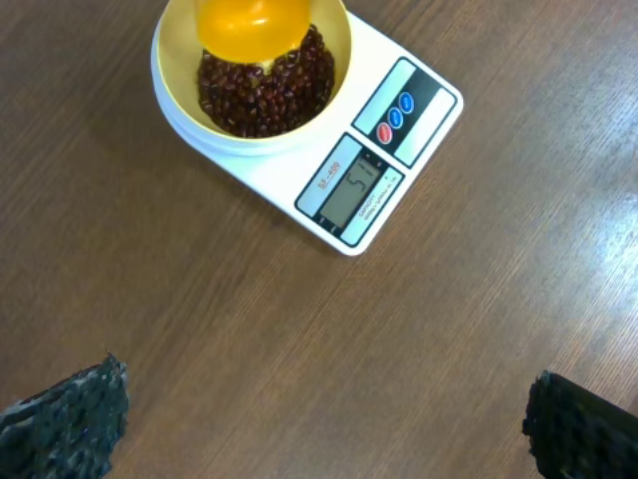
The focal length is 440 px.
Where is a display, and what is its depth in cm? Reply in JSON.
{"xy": [353, 190], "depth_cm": 31.9}
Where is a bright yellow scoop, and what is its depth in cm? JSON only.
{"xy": [251, 30], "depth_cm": 21.8}
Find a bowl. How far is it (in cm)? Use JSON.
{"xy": [178, 47], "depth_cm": 28.1}
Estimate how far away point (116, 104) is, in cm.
34.4
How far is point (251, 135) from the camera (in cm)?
29.8
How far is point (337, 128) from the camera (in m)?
0.319
